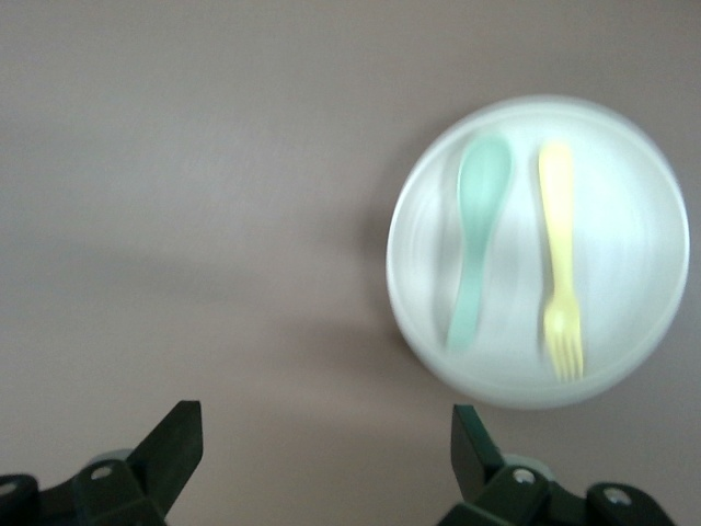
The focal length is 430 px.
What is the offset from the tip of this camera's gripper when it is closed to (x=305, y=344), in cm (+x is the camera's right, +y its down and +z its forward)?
(-2.6, -0.5, 15.0)

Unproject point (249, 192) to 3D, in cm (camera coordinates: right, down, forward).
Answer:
(-7.5, -5.4, 30.3)

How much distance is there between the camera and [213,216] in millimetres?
305

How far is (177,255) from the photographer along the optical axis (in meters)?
0.31

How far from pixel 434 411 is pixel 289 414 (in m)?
0.11

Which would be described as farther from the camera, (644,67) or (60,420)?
(60,420)

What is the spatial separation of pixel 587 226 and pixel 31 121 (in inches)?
15.86

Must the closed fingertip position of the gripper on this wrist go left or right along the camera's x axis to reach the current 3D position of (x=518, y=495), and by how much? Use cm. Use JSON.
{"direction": "right", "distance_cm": 4.9}

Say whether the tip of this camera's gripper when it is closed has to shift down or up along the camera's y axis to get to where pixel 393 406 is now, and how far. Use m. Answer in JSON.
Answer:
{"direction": "down", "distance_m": 0.041}

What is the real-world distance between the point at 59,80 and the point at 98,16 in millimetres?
52

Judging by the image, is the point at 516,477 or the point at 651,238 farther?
the point at 651,238

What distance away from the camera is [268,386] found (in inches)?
12.52

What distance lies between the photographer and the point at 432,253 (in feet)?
1.00

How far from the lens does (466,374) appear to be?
31.2cm

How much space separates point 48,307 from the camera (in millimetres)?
315

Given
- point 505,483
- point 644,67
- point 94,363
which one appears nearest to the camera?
point 505,483

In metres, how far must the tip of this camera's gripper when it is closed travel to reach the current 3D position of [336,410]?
0.16

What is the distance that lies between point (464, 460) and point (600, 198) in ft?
0.79

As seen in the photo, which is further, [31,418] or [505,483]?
[31,418]

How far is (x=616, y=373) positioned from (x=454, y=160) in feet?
0.65

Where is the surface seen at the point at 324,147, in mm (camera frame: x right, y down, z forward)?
(-21, -85, 298)

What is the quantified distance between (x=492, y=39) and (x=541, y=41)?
0.111 feet

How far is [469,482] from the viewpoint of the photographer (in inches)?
4.95

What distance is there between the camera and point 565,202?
0.964 feet

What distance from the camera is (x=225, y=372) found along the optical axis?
318mm

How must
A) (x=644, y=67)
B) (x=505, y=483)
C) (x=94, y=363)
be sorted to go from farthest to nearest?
(x=94, y=363) > (x=644, y=67) > (x=505, y=483)

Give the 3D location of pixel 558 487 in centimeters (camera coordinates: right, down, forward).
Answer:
(5.2, 5.6, 10.7)
